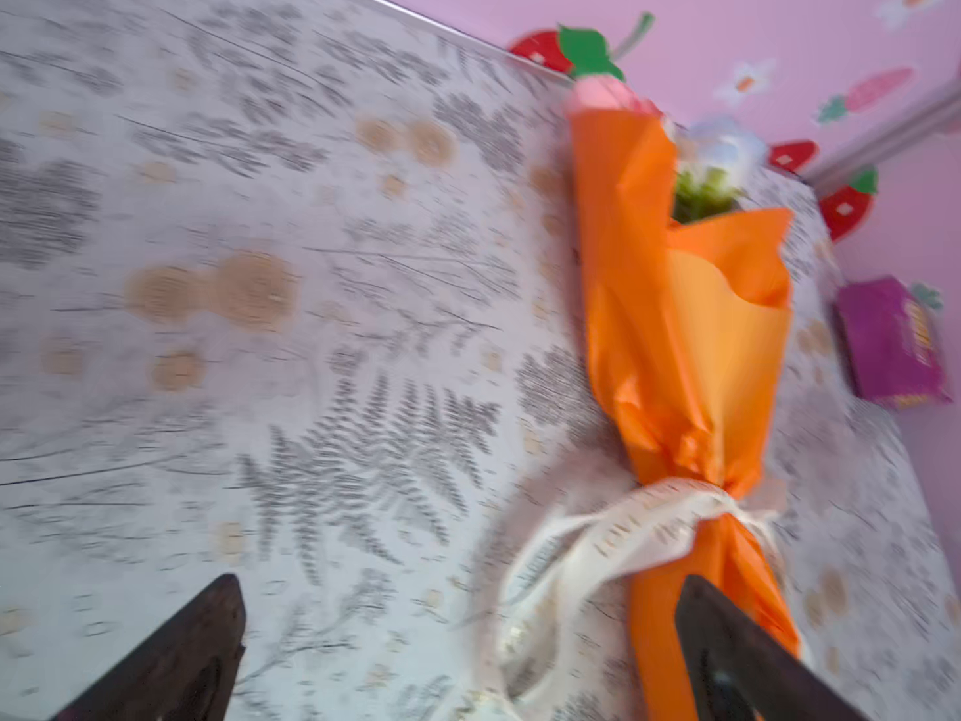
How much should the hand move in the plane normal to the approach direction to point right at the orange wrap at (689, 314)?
149 millimeters to the right, then 22 millimeters down
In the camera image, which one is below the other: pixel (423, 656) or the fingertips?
pixel (423, 656)
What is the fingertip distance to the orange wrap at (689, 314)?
about 248 millimeters
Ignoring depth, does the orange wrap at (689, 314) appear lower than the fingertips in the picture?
no
